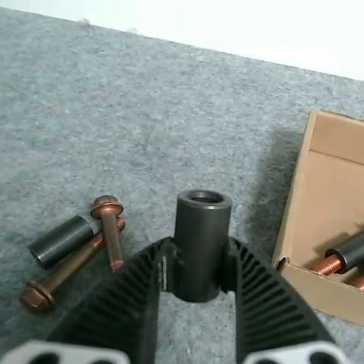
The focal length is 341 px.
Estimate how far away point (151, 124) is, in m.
0.310
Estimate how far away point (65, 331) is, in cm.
7.8
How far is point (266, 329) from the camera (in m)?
0.084
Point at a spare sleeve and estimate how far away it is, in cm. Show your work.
Location: (61, 240)
Opposite edges: (53, 229), (70, 252)
Size in the image = sqrt((70 - 53)^2 + (252 - 229)^2) = 29 px
Real size ≈ 1.8 cm
Distance = focal length * real size / size in the image = 341 * 1.8 / 29 = 21.2 cm
